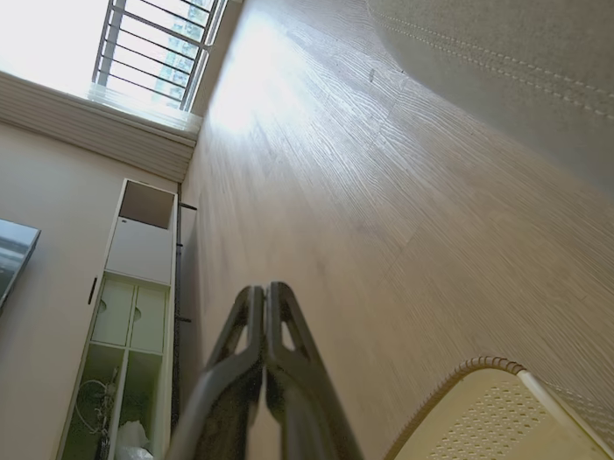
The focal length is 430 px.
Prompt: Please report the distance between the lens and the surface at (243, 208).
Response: Somewhere near 6.2 feet.

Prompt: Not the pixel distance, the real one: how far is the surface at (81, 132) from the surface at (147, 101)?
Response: Somewhere around 2.0 feet.

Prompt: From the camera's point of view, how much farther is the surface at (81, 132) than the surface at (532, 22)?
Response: The surface at (81, 132) is 10.3 feet farther back.

